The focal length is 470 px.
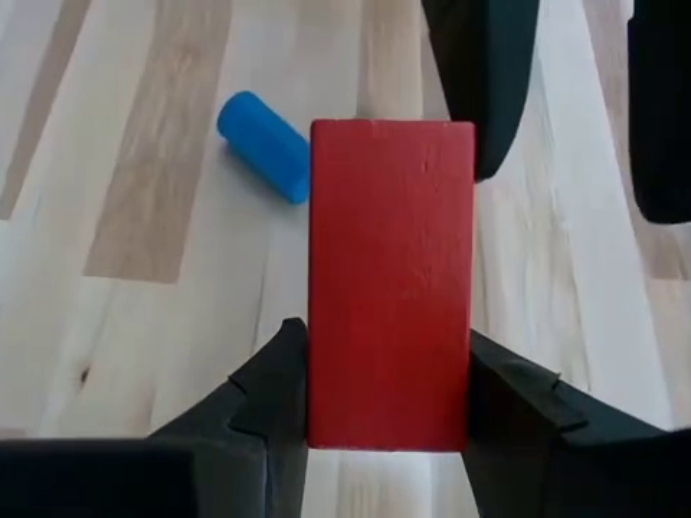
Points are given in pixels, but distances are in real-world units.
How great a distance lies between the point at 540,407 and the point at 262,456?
3.9 centimetres

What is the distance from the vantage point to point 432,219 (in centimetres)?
8.7

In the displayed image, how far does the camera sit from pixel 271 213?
0.851 feet

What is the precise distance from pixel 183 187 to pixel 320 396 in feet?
0.66

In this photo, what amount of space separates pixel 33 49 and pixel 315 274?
0.30 meters

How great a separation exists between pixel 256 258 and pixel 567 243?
0.18m

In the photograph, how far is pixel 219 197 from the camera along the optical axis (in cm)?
25.8

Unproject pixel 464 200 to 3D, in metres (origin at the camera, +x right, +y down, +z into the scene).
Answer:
(0.022, -0.011, 0.087)

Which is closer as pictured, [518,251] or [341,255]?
[341,255]

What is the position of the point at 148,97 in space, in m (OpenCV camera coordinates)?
(-0.118, -0.097, 0.278)

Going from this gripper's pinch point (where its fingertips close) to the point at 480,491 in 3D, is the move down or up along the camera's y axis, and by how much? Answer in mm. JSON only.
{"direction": "down", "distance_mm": 22}

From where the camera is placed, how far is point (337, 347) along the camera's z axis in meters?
0.09

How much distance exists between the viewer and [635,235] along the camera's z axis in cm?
29.0

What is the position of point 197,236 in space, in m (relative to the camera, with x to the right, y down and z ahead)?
(-0.078, -0.012, 0.247)

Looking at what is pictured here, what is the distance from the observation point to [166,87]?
28.3 centimetres

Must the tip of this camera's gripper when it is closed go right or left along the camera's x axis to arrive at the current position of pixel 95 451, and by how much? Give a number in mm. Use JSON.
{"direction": "left", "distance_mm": 27}

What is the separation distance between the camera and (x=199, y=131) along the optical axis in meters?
0.27

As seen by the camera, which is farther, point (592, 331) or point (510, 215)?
point (510, 215)

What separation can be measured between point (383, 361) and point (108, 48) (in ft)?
0.97

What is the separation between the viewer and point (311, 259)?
0.09 meters

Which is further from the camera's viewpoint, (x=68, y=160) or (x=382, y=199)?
(x=68, y=160)

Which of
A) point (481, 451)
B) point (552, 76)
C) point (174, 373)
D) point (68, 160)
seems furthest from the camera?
point (552, 76)

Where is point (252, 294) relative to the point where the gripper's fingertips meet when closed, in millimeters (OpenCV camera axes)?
(-55, -1, 130)

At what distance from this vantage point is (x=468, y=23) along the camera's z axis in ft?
0.28

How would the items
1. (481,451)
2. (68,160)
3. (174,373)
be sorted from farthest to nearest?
(68,160)
(174,373)
(481,451)

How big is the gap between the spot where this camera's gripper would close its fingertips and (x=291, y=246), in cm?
15.1
